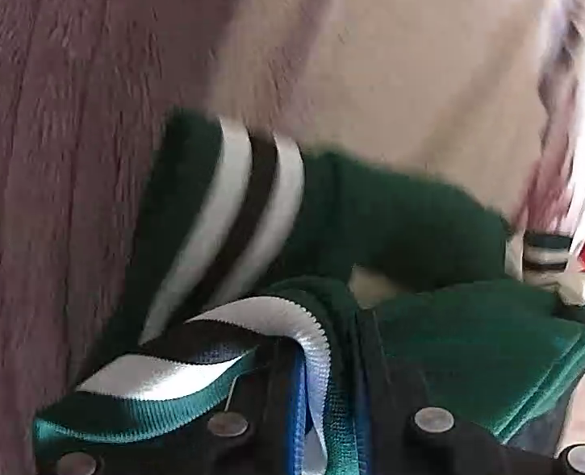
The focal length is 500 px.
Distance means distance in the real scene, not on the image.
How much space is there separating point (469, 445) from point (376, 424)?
16mm

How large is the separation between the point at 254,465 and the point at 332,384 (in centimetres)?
3.9

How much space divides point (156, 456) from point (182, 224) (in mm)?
77

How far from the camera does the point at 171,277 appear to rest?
136 millimetres

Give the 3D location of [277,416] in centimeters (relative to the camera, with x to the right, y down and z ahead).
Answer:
(-0.3, 3.0, 7.9)

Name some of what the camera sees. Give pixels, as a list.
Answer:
- jacket (399, 244)

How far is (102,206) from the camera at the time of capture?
14.6cm

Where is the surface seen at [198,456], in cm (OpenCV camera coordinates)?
(-1.4, 3.3, 6.8)

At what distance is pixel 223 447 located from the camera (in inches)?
2.76

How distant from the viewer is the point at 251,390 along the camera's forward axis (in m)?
0.087

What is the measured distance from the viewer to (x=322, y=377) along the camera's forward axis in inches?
4.08

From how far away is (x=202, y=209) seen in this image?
0.135 meters

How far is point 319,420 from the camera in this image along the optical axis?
106 mm

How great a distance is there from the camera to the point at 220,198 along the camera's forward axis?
0.138m
